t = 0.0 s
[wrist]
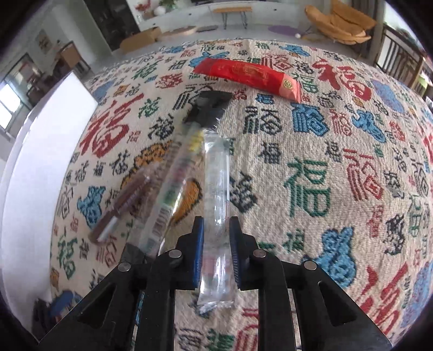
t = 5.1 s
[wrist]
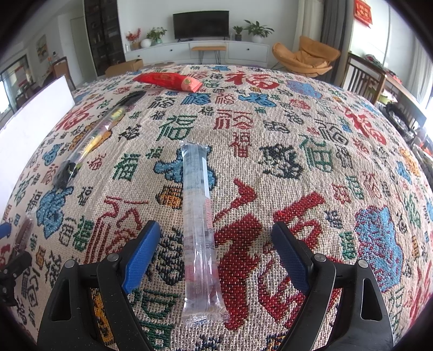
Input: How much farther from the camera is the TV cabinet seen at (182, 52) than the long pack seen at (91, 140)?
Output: ~180.3 centimetres
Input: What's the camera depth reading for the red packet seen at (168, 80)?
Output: ~25.5 centimetres
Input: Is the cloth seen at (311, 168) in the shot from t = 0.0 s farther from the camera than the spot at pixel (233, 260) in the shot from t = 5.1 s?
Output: yes
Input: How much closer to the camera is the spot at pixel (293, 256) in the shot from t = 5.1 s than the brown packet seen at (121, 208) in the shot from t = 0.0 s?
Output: 6.3 centimetres
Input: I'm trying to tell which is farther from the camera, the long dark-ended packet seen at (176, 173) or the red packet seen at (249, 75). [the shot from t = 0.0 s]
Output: the red packet
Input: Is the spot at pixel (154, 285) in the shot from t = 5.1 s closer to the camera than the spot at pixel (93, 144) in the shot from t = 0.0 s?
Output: yes
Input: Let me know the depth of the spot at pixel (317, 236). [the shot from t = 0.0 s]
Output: ~11.1 centimetres
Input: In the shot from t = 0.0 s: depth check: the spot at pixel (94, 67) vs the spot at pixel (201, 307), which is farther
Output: the spot at pixel (94, 67)
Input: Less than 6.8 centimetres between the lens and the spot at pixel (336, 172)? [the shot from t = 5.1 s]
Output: no
